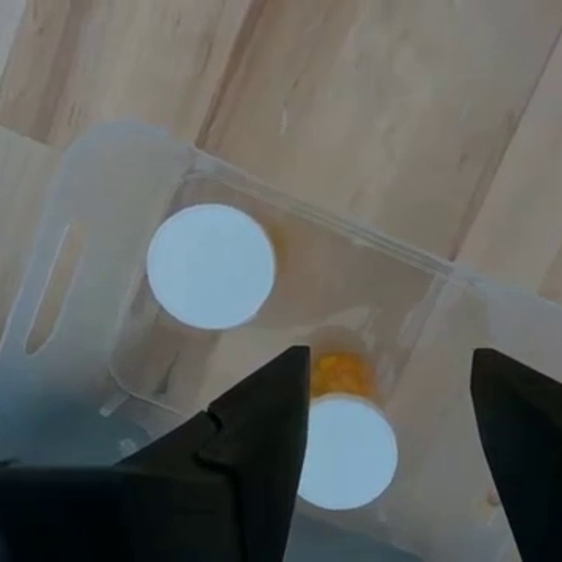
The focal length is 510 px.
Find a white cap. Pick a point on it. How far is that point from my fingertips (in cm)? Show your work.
Where the fingertips would meet: at (398, 374), depth ≈ 11.0 cm
White cap: at (211, 252), depth ≈ 17.8 cm
Forward = object depth - fingertip depth = 17.8 - 11.0 = 6.8 cm
Right of the fingertips ≈ -6.0 cm
Down from the fingertips ≈ -3.1 cm
Distance = √(forward² + right² + down²) = √(6.8² + (-6.0)² + (-3.1)²) = 9.6 cm
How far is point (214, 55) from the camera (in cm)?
23.4
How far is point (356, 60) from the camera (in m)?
0.237
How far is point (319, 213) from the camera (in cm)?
24.7
